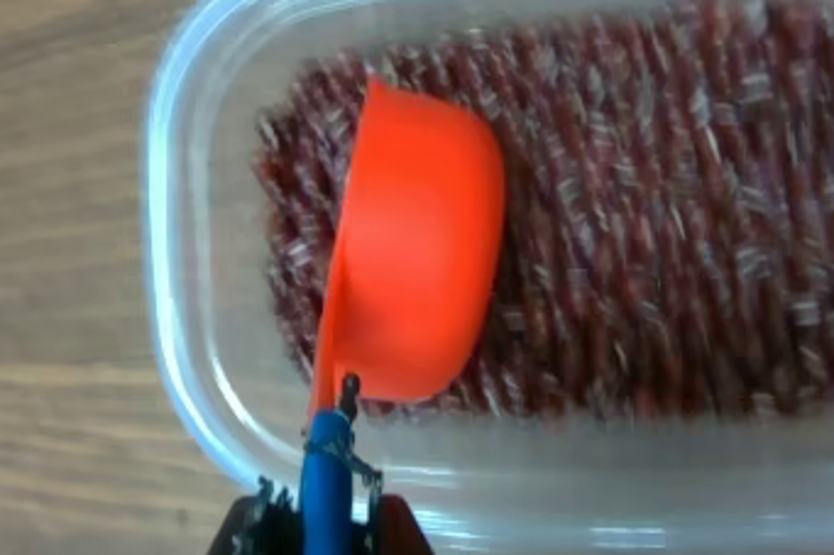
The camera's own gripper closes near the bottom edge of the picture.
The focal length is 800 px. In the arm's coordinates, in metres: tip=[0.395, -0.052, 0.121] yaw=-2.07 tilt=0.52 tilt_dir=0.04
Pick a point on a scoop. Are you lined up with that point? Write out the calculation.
Scoop: at (414, 257)
Spot straight below the gripper: (344, 537)
Error right in the picture ≈ -0.003 m
Error up in the picture ≈ 0.034 m
Picture right, in the arm's axes = (cos(yaw), sin(yaw)) = (cos(-2.07), sin(-2.07)) = (-0.479, -0.878)
Picture up, in the arm's axes = (-sin(yaw), cos(yaw)) = (0.878, -0.479)
Move = error right × picture right + error up × picture up = -0.003 × (-0.479, -0.878) + 0.034 × (0.878, -0.479) = (0.031, -0.014) m
New position = tip + move = (0.395, -0.052) + (0.031, -0.014) = (0.426, -0.066) m
Length of the move = √(0.031² + (-0.014)²) = 0.034 m
Lined up (within 0.02 m)? 0.034 ≥ 0.02, so no
